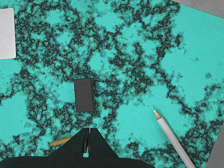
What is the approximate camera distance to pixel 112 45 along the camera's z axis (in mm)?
257

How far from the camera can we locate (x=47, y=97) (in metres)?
0.261

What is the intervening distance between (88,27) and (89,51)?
0.130ft

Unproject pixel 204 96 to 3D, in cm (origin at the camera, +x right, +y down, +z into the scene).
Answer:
(13.9, 1.9, 24.5)

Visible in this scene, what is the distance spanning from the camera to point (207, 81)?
0.246 metres

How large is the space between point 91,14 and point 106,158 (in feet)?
0.806

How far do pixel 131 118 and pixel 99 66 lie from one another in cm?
9.5

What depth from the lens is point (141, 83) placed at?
0.252 metres

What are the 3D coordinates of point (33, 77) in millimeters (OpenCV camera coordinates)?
(-130, -10, 264)

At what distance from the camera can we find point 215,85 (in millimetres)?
245

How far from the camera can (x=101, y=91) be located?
0.256 metres

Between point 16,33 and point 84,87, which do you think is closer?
point 84,87

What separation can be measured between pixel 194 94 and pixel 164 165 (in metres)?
0.117

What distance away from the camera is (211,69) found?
0.806 feet

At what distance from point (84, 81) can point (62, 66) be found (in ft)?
0.164

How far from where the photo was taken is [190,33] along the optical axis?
9.81 inches

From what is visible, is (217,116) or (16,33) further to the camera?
(16,33)

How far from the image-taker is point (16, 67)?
10.48 inches

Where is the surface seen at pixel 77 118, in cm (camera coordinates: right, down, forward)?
(-5.5, 5.6, 25.7)

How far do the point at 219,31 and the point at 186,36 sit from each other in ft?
0.160
